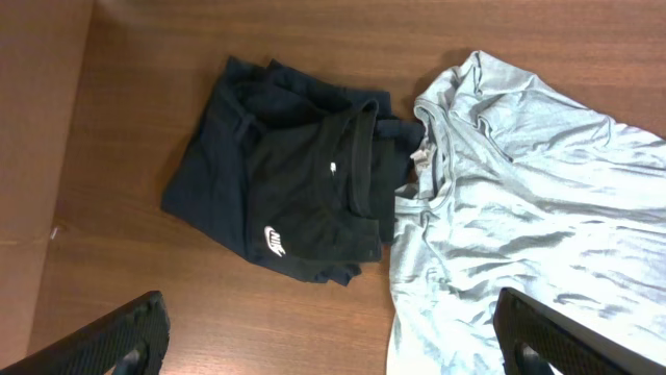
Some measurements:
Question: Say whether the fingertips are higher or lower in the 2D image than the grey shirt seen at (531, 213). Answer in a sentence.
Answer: In the 2D image, the fingertips appear lower than the grey shirt seen at (531, 213).

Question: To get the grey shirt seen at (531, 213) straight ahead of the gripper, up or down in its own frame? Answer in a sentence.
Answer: For pointing at the grey shirt seen at (531, 213), the required vertical shift in the end effector's frame is down.

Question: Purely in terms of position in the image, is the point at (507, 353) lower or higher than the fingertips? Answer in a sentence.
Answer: The point at (507, 353) is lower in the image.

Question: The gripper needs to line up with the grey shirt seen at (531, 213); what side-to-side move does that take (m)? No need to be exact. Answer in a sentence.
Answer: Taken left-right from the claw, the grey shirt seen at (531, 213) is located 0.26 m to the right.

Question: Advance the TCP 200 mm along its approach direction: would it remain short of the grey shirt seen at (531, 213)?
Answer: Yes

